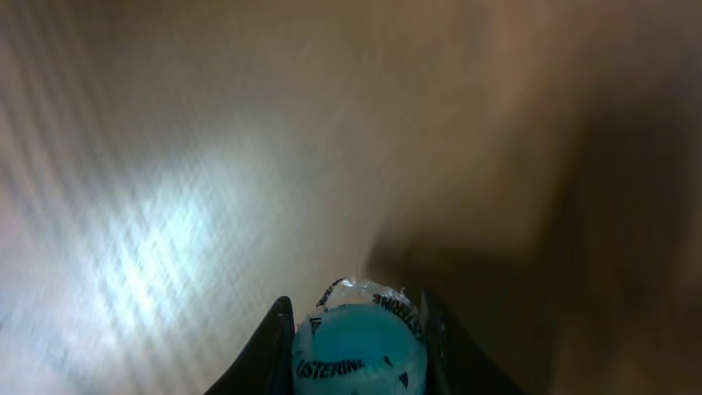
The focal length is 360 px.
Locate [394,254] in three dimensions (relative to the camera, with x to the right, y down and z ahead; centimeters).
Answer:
(1.8, 2.3, 14.0)

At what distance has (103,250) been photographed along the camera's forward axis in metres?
0.142

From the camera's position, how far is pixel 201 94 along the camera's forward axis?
13.9 cm

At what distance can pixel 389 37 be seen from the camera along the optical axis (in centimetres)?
13.7

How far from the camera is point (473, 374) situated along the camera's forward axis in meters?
0.059

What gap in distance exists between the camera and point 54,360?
0.144m

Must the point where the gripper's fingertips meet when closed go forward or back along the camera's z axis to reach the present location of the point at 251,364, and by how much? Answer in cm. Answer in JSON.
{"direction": "back", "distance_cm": 3.1}

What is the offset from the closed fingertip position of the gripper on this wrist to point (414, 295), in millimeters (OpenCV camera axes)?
(26, 4, 45)

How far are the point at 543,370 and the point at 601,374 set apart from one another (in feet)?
0.075

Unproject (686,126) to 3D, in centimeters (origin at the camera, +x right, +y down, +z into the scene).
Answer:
(13.0, -2.7, 13.6)

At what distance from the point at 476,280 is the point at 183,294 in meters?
0.116

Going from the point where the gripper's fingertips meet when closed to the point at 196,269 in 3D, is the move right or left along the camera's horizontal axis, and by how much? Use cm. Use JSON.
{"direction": "left", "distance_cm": 6.0}

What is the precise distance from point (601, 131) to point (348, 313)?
125 mm

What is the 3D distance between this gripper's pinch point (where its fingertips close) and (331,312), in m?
0.020

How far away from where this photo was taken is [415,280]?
0.459 feet

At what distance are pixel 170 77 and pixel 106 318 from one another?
0.100 meters

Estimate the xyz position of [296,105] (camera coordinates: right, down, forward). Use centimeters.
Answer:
(-2.0, -3.5, 13.9)

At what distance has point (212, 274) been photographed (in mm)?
141

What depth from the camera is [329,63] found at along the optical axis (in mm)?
138

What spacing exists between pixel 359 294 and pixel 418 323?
0.048ft

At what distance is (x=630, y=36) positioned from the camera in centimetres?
13.5

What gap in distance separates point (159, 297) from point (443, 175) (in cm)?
12.3
